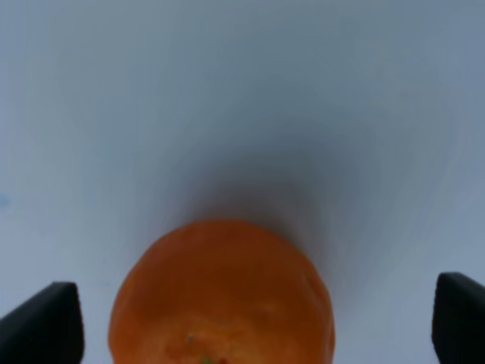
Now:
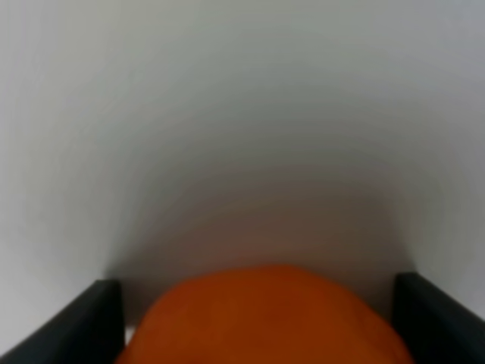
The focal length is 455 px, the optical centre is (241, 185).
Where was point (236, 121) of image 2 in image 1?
[200, 135]
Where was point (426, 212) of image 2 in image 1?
[323, 193]
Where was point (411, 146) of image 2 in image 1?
[307, 150]
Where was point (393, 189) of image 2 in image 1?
[300, 178]
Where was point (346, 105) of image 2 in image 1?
[265, 125]
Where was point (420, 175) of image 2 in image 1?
[316, 168]
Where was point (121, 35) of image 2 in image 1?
[131, 85]
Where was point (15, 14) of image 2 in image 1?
[70, 74]
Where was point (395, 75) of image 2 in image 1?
[293, 106]
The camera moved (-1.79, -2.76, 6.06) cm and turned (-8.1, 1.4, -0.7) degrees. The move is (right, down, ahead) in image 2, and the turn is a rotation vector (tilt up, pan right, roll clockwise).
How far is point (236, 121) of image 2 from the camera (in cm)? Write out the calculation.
Same point in image 1: (200, 135)
Lens distortion: small
Without the rotation = (200, 135) rotated by (8.1, -1.4, 0.7) degrees = (189, 68)
Parallax in y = 68 - 121 = -53 px
Pixels from centre = 68 - 185 = -117 px
Depth = (focal length * move down - pixels from centre * move ahead) / parallax = (455 * (-2.76) - (-117) * 6.06) / (-53) = (-1255.8 - (-709.02)) / (-53) = -546.78 / (-53) = 10.3 cm
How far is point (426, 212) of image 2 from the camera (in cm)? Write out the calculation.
Same point in image 1: (323, 193)
Lens distortion: small
Without the rotation = (323, 193) rotated by (8.1, -1.4, 0.7) degrees = (312, 129)
Parallax in x = 312 - 426 = -114 px
Pixels from centre = 312 - 241 = 71 px
Depth = (focal length * move right - pixels from centre * move ahead) / parallax = (455 * (-1.79) - 71 * 6.06) / (-114) = (-814.45 - 430.26) / (-114) = -1244.71 / (-114) = 10.9 cm
